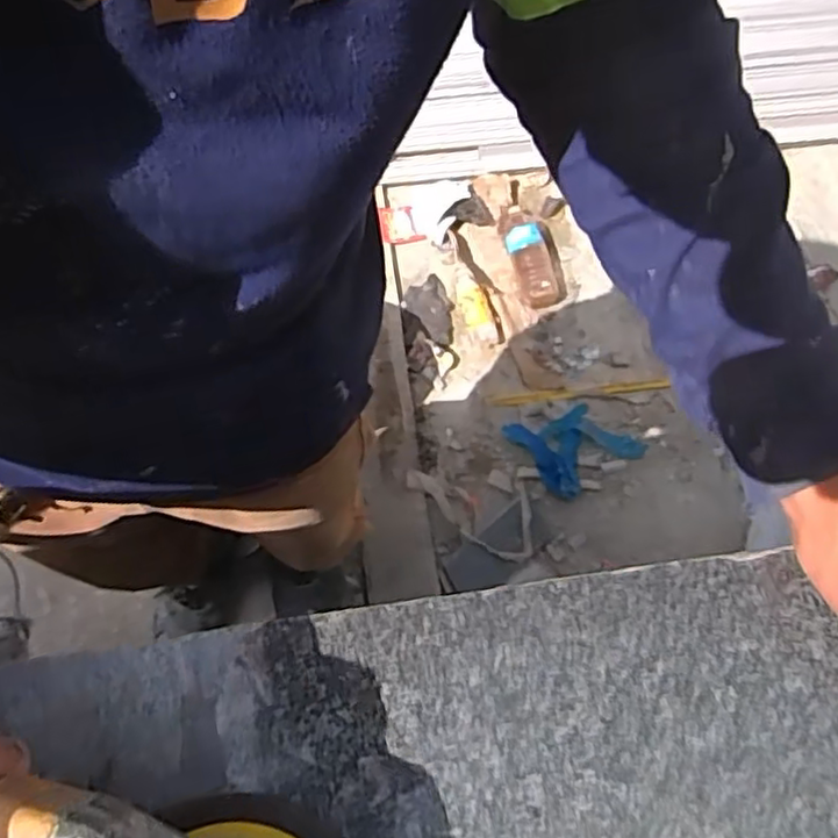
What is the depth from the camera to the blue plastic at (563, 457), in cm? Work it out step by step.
Opposite edges: (550, 493), (638, 438)
Real span across the view ≈ 20.8 cm
Span in the image = √((638 - 550)² + (493 - 438)²) = 104 px
Focal length ≈ 770 px
Distance = focal length · real span / span in the image = 770 · 20.8 / 104 = 154.0 cm
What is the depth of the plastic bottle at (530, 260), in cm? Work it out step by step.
Opposite edges: (517, 210), (548, 308)
Real span across the view ≈ 23.3 cm
Span in the image = √((548 - 517)² + (308 - 210)²) = 103 px
Distance = focal length · real span / span in the image = 770 · 23.3 / 103 = 174.2 cm
